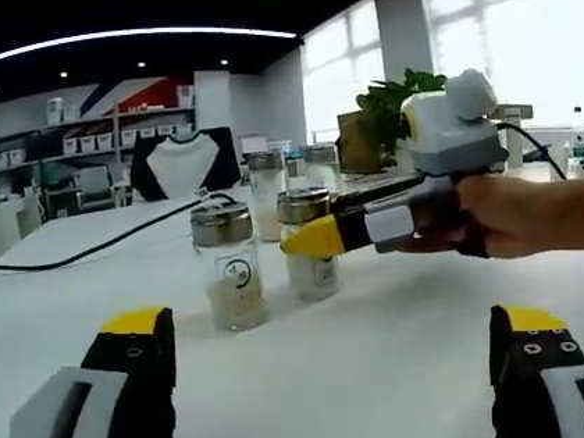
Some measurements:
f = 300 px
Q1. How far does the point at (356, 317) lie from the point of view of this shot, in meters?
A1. around 0.201 m

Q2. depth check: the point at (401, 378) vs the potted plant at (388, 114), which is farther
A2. the potted plant at (388, 114)

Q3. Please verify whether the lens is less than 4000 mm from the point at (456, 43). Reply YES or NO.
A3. YES

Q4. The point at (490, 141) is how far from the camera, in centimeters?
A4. around 16.9 cm

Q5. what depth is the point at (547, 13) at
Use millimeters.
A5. around 1111 mm

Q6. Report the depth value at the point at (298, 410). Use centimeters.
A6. around 12.4 cm

